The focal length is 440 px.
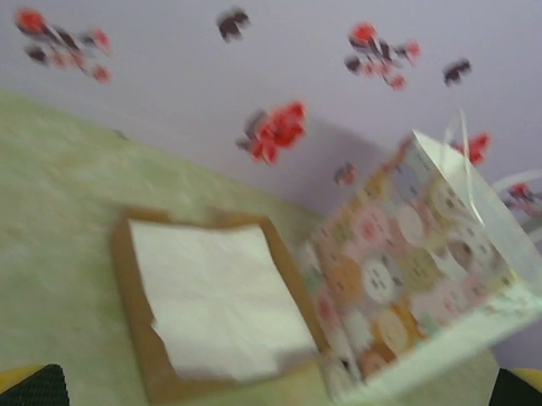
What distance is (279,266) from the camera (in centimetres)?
58.6

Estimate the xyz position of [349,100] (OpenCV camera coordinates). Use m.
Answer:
(0.117, -0.152, 0.657)

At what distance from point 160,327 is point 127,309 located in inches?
1.73

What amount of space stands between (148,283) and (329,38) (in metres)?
0.388

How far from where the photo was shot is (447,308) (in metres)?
0.430

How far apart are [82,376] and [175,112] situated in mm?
376

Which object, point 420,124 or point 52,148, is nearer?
point 52,148

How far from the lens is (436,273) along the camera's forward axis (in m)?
0.445

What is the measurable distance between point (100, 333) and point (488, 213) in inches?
17.74

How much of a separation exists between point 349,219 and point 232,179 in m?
0.241

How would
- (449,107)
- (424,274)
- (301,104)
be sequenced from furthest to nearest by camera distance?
(449,107)
(301,104)
(424,274)

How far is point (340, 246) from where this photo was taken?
565 mm

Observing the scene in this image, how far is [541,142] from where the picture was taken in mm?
768

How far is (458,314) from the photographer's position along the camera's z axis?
421 millimetres

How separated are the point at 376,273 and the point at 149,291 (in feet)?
0.838

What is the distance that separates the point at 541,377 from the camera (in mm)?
83

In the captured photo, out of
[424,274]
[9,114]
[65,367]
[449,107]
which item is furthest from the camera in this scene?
[449,107]

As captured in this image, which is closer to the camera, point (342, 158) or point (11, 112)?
point (11, 112)

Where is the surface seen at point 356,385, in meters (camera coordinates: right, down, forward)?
(0.100, 0.212, 0.501)

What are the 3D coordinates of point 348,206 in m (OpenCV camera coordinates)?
(0.100, 0.005, 0.567)

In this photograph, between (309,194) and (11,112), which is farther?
(309,194)

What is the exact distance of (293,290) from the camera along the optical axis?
564 millimetres

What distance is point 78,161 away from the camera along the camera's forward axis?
55.8 cm
